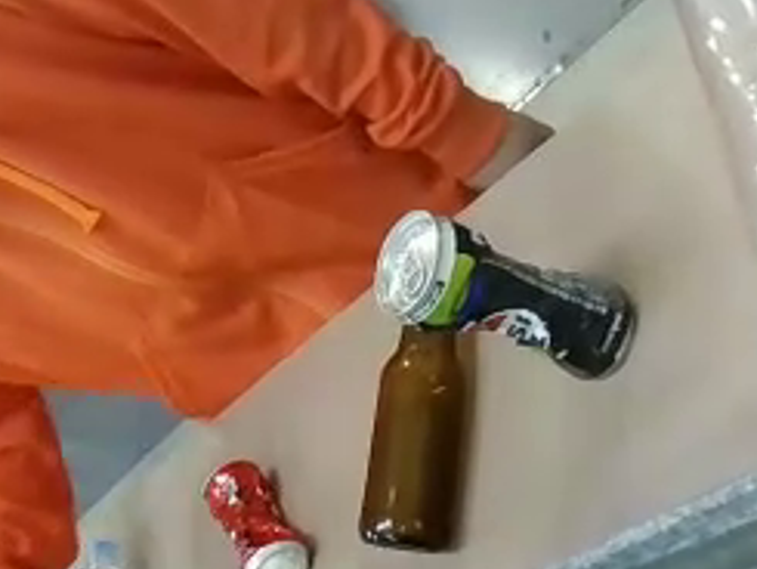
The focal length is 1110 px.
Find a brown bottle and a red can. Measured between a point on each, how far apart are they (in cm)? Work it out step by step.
Brown bottle: pixel (409, 508), depth ≈ 66.2 cm
Red can: pixel (242, 499), depth ≈ 86.3 cm
Gap in the image plane ≈ 11.2 cm
Depth gap = 86.3 - 66.2 = 20.1 cm
Total distance = √(gap in the image plane² + depth gap²) = √(11.2² + 20.1²) = 23.0 cm
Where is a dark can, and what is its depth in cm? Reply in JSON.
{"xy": [443, 276], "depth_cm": 51.6}
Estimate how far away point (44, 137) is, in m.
0.792
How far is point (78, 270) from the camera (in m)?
0.886
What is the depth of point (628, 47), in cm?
192.2
